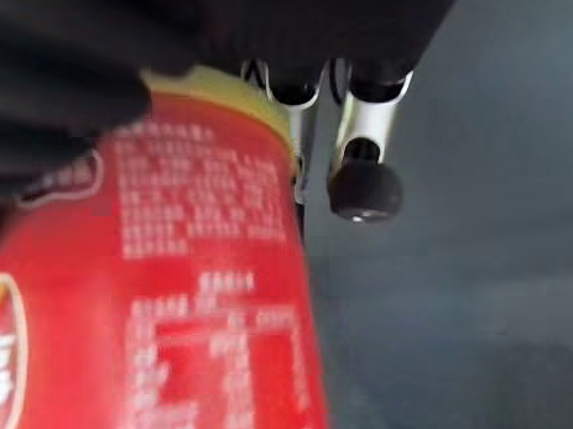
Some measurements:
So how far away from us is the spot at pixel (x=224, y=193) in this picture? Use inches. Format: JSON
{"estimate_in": 2.7}
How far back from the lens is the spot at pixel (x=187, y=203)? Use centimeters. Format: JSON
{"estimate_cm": 6.4}
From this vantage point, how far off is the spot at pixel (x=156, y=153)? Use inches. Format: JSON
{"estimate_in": 2.5}
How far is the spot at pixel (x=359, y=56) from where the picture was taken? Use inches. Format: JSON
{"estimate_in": 3.0}
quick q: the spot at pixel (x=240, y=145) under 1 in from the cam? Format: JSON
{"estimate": false}
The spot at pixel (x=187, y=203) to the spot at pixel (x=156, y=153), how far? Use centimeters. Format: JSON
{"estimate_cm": 1.0}
